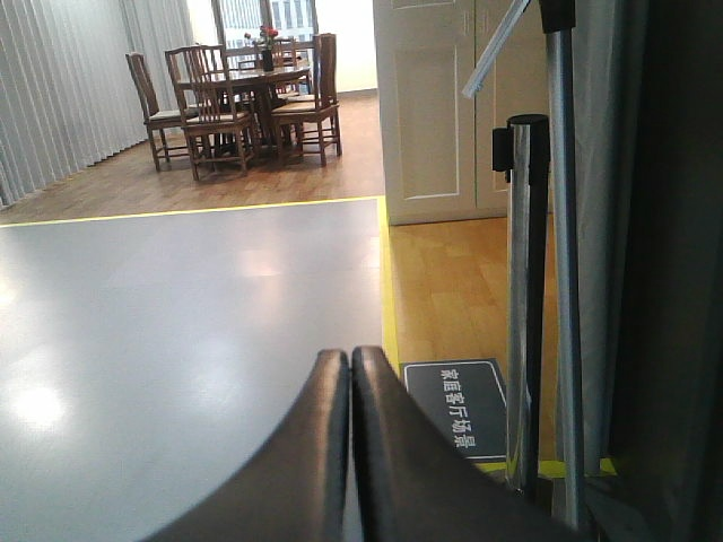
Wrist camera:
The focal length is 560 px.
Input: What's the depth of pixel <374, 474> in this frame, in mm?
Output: 74 mm
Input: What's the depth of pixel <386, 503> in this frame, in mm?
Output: 64 mm
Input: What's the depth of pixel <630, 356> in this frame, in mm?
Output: 1073 mm
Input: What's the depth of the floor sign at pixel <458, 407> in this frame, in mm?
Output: 1473 mm
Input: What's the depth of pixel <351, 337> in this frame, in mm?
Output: 1863 mm
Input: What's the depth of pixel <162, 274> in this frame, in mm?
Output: 2581 mm
